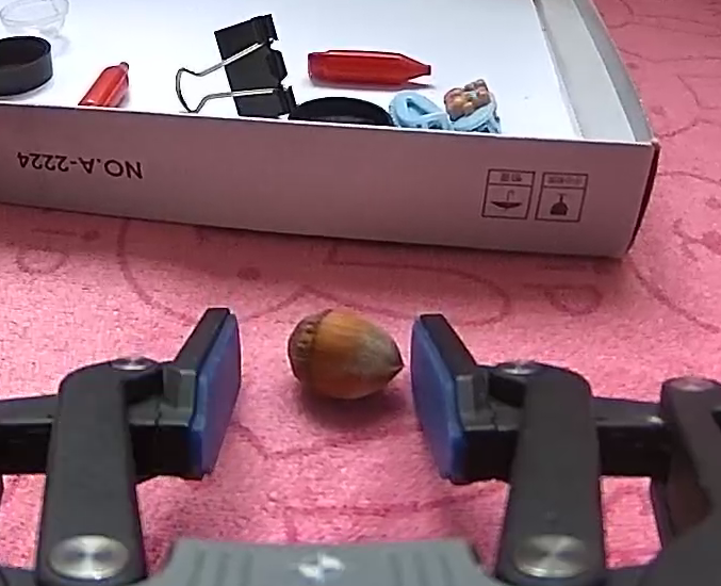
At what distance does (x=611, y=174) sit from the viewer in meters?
0.19

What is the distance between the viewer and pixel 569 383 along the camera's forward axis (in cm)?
9.8

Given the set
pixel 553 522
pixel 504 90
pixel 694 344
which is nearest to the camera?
pixel 553 522

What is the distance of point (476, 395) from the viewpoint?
0.348 ft

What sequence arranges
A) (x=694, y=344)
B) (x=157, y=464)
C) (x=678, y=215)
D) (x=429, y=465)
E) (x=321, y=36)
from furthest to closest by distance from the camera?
1. (x=321, y=36)
2. (x=678, y=215)
3. (x=694, y=344)
4. (x=429, y=465)
5. (x=157, y=464)

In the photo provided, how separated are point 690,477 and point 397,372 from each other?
3.74 inches

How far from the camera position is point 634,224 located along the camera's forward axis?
20.3 centimetres

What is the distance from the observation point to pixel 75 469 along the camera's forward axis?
7.4cm

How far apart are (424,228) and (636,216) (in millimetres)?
57

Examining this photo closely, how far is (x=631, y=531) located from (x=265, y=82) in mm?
176

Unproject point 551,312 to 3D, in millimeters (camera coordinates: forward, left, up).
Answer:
(196, -47, -6)

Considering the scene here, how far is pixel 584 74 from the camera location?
270 mm

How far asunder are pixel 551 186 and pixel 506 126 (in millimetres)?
77

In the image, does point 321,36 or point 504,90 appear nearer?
point 504,90

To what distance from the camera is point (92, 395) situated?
0.09m

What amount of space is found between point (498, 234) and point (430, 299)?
1.05 inches

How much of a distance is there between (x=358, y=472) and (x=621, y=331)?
3.04 inches

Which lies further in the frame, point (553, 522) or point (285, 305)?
point (285, 305)

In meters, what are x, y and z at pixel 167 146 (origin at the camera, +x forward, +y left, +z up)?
(0.197, 0.049, 0.037)

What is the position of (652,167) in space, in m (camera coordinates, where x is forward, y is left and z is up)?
(0.192, -0.075, 0.030)

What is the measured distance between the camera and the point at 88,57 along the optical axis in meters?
0.30

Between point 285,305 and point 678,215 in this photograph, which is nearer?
point 285,305

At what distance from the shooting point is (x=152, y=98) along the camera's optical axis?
10.71 inches
